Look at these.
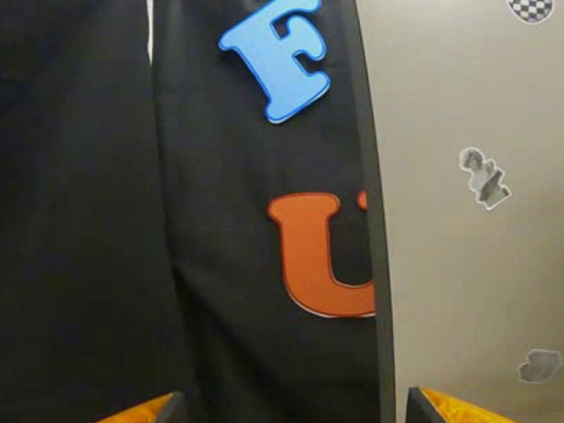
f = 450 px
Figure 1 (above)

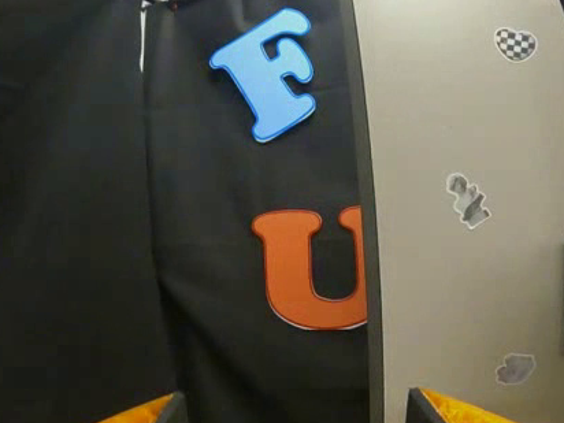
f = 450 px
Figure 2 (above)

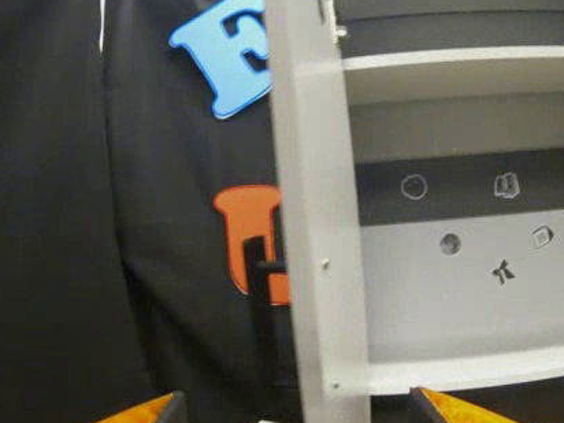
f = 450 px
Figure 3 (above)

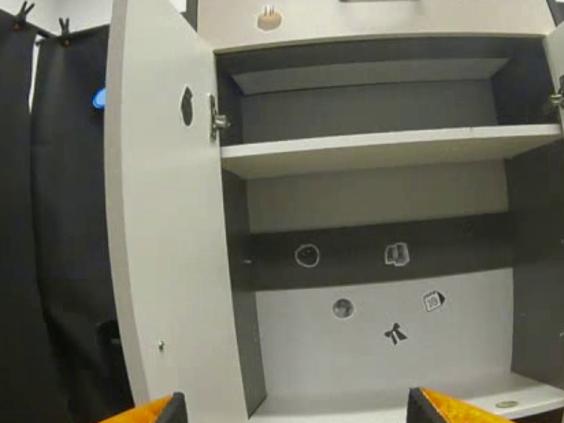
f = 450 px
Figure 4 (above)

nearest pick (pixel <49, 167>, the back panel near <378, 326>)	The back panel near <378, 326>
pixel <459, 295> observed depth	68.1 centimeters
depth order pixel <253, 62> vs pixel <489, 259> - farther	Pixel <489, 259>
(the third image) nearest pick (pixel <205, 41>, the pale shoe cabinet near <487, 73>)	The pale shoe cabinet near <487, 73>
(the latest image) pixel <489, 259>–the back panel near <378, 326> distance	22.8 centimeters
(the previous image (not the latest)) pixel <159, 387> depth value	100.6 centimeters
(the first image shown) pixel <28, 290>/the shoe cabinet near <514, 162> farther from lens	Pixel <28, 290>
